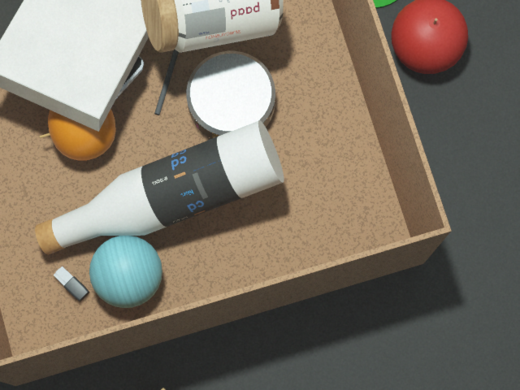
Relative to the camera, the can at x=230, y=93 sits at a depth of 115 centimeters.
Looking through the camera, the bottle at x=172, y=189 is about 107 centimeters away.
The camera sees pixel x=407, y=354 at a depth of 113 centimeters.
